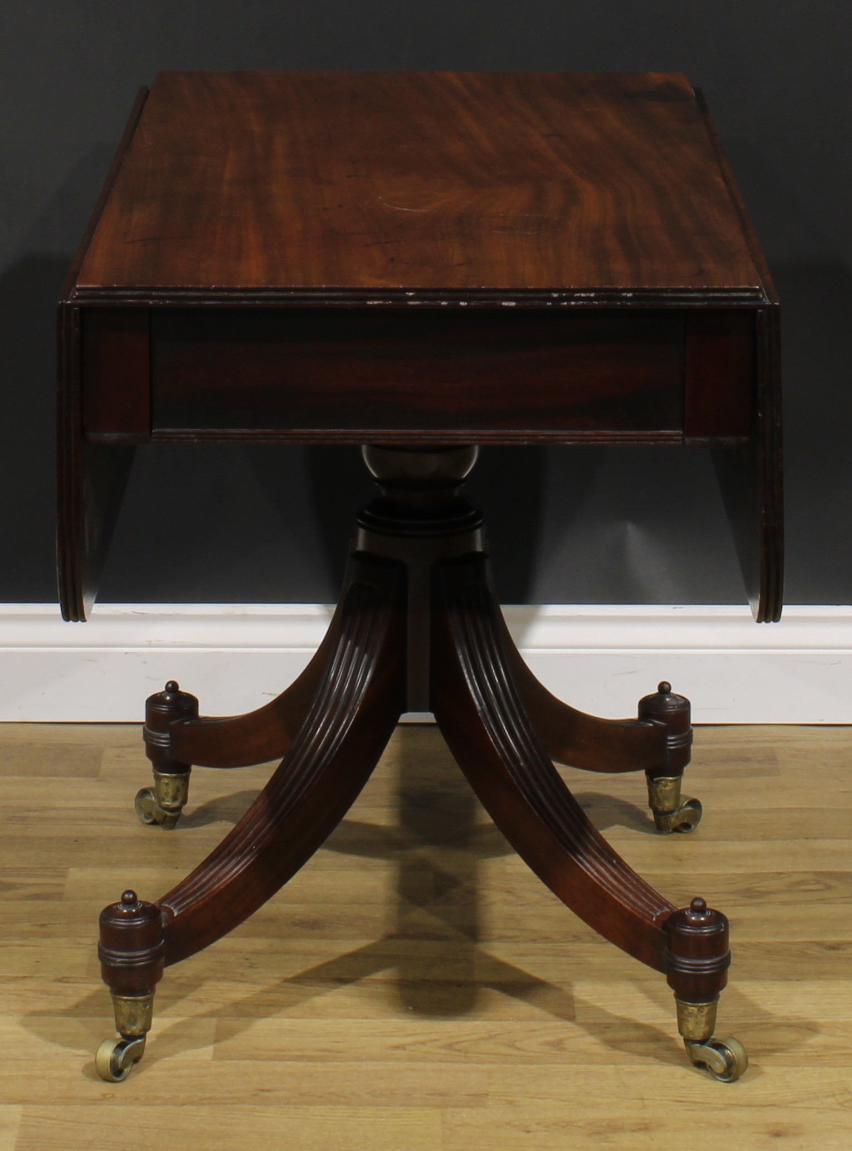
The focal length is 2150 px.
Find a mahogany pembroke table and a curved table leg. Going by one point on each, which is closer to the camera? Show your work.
Mahogany pembroke table: pixel (417, 369), depth ≈ 147.5 cm
Curved table leg: pixel (272, 815), depth ≈ 177.2 cm
Comparison: 147.5 < 177.2
Closer: mahogany pembroke table
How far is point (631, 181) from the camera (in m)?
1.580
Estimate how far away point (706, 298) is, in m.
1.446
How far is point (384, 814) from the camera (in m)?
2.087
